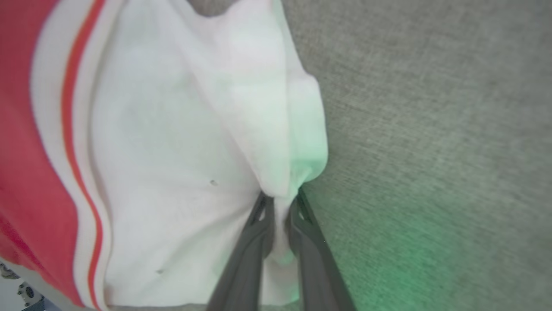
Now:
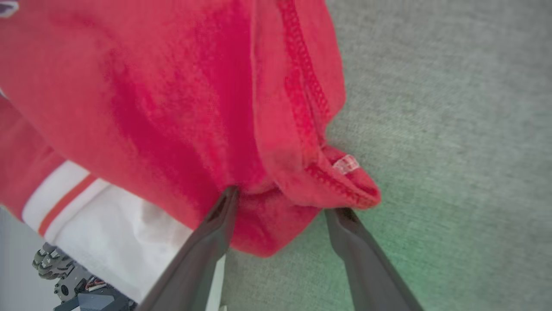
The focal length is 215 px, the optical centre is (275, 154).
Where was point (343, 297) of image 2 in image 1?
out of view
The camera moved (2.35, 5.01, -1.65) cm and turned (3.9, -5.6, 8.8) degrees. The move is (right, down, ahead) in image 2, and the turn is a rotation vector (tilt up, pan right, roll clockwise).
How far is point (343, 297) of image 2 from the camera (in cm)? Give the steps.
Same point in image 1: out of view, so can't triangulate
Depth by eye ≈ 9.4 cm
